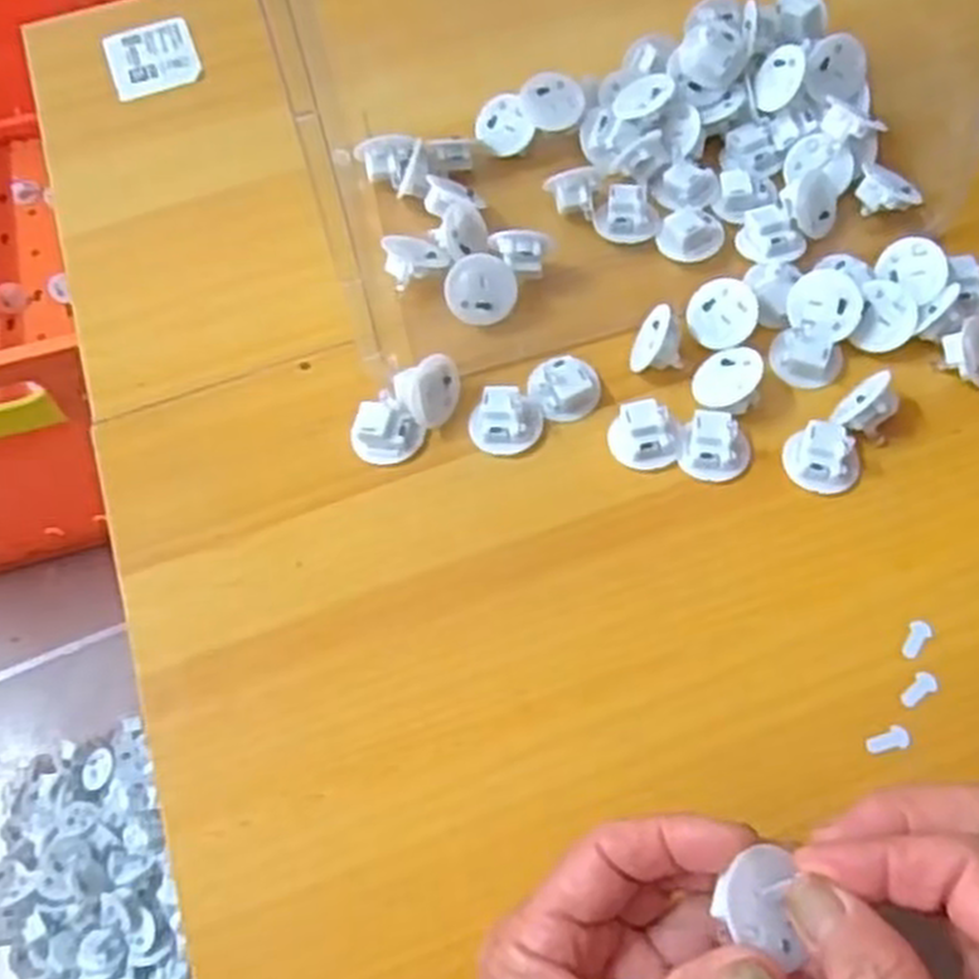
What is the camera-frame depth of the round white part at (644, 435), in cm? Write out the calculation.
Edges: (606, 435), (681, 435)
Physical span across the view: about 3.3 cm
Apparent span = 681 - 606 = 75 px
Focal length: about 1000 px
Distance from the camera = focal length * physical span / apparent span = 1000 * 3.3 / 75 = 44.0 cm
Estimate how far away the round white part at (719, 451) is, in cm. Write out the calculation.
Edges: (678, 455), (752, 455)
Physical span across the view: about 3.2 cm
Apparent span = 752 - 678 = 74 px
Distance from the camera = focal length * physical span / apparent span = 1000 * 3.2 / 74 = 43.2 cm
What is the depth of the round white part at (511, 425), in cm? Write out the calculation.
Edges: (468, 421), (545, 421)
Physical span across the view: about 3.4 cm
Apparent span = 545 - 468 = 77 px
Distance from the camera = focal length * physical span / apparent span = 1000 * 3.4 / 77 = 44.2 cm
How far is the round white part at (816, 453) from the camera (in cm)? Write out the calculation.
Edges: (781, 458), (860, 458)
Physical span across the view: about 3.4 cm
Apparent span = 860 - 781 = 79 px
Distance from the camera = focal length * physical span / apparent span = 1000 * 3.4 / 79 = 43.0 cm
